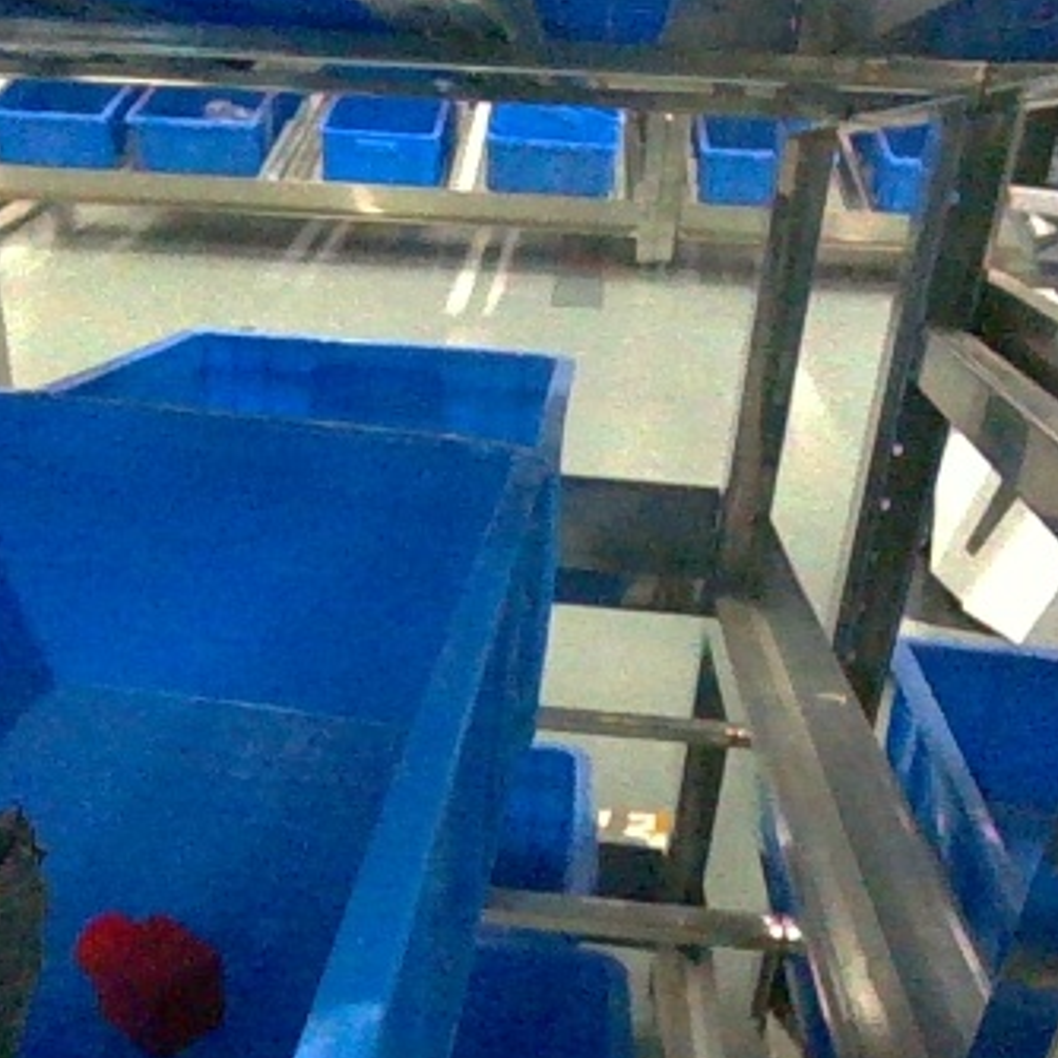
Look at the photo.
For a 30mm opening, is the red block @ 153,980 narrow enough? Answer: nope
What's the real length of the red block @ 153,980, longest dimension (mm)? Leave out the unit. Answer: 59
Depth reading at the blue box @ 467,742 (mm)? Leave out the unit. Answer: 379
